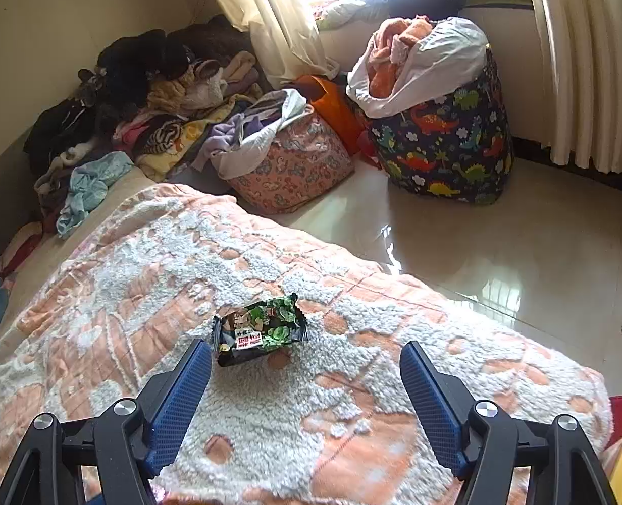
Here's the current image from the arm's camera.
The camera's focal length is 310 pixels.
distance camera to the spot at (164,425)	7.1 cm
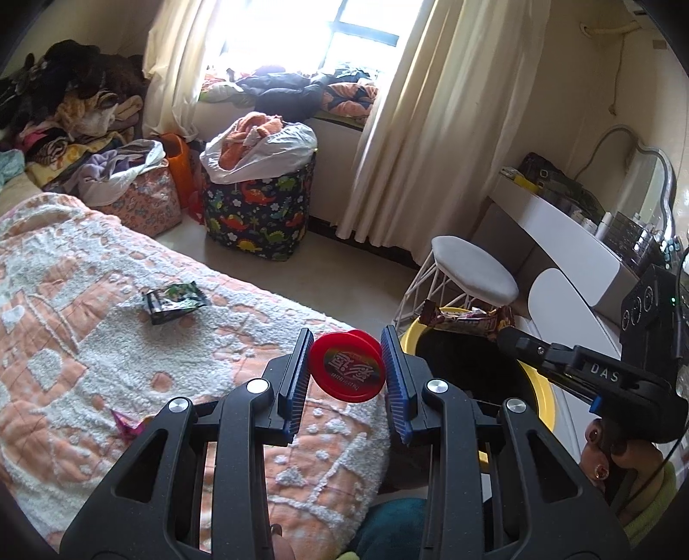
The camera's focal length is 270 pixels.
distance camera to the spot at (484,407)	7.1 cm
